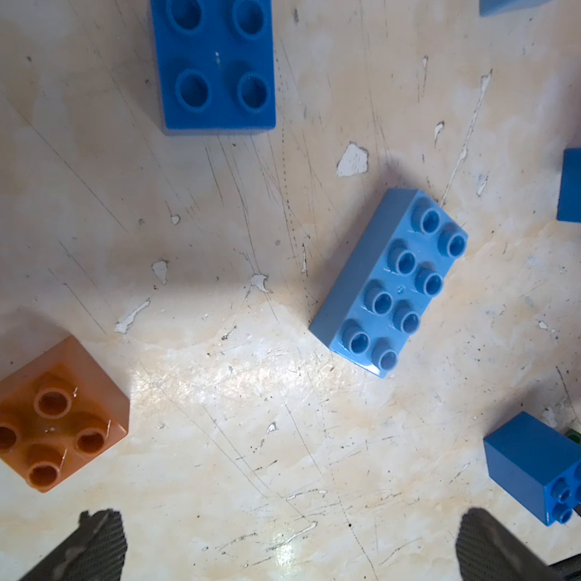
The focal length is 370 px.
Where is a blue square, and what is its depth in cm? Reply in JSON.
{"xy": [212, 35], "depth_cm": 9.6}
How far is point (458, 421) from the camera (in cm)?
20.6
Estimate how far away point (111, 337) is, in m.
0.129
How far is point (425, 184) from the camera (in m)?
0.155
